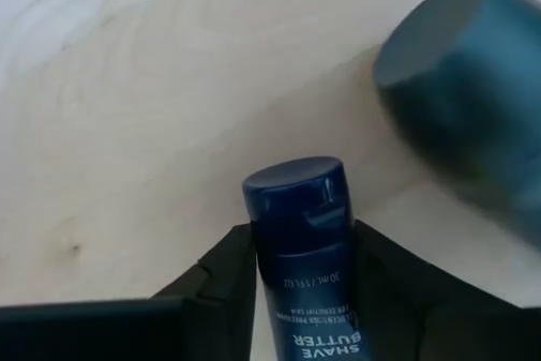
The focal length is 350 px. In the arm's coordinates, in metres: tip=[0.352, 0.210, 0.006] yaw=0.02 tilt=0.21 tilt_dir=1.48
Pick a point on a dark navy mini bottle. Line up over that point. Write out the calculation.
Dark navy mini bottle: pixel (301, 255)
Spot straight below the gripper: (301, 231)
Gap right in the picture ≈ -0.003 m
Gap up in the picture ≈ 0.002 m
Picture right, in the arm's axes = (cos(yaw), sin(yaw)) = (cos(0.02), sin(0.02)) = (1.000, 0.020)
Picture up, in the arm's axes = (-sin(yaw), cos(yaw)) = (-0.020, 1.000)
Move = gap right × picture right + gap up × picture up = -0.003 × (1.000, 0.020) + 0.002 × (-0.020, 1.000) = (-0.003, 0.002) m
Goal = tip + move = (0.352, 0.210) + (-0.003, 0.002) = (0.349, 0.212) m
Length of the move = √((-0.003)² + 0.002²) = 0.004 m
Already lined up (within 0.02 m)? 0.004 < 0.02, so yes
